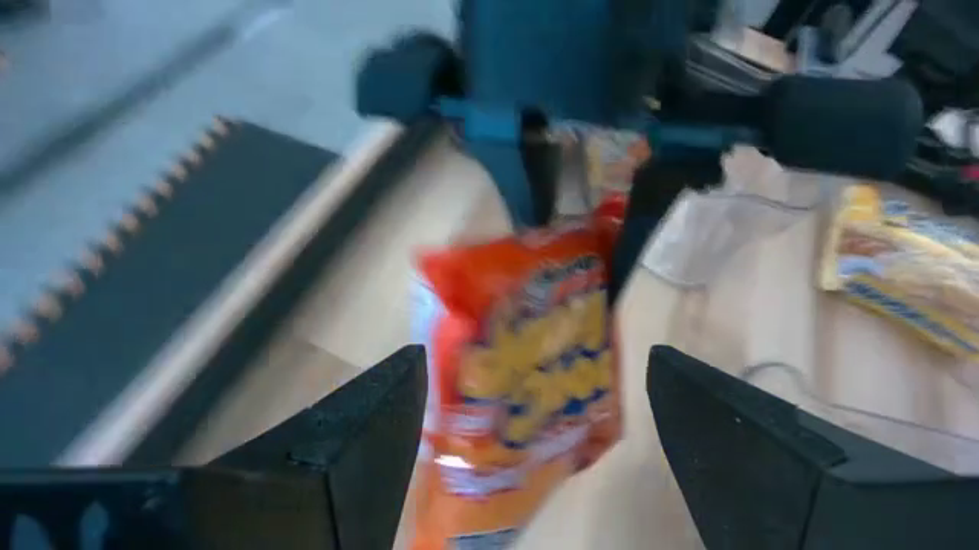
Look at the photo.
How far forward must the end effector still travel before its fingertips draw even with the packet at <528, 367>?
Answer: About 48 mm.
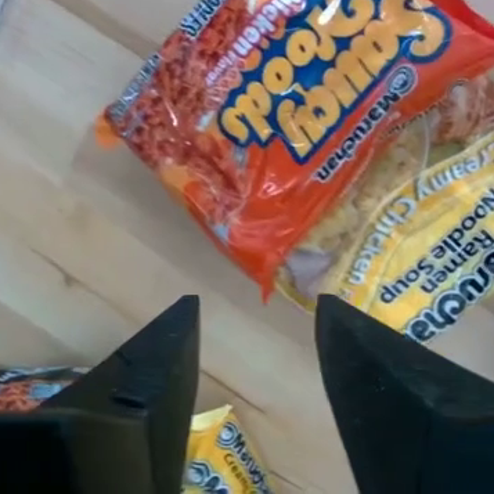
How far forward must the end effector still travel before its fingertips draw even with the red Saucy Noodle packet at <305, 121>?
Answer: About 85 mm.
